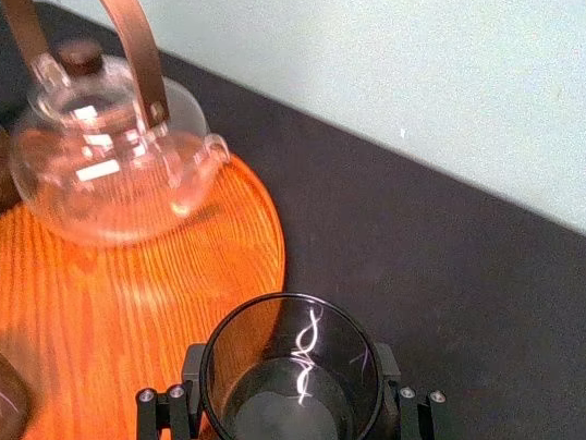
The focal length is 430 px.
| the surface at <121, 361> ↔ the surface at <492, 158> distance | 30.5 centimetres |
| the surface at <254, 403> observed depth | 19.1 centimetres |
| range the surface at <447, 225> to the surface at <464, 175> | 6.8 centimetres |
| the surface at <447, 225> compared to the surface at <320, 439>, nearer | the surface at <320, 439> |
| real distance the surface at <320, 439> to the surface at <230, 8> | 41.6 centimetres |
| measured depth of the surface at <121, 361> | 24.0 centimetres |
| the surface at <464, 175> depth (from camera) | 36.8 centimetres |
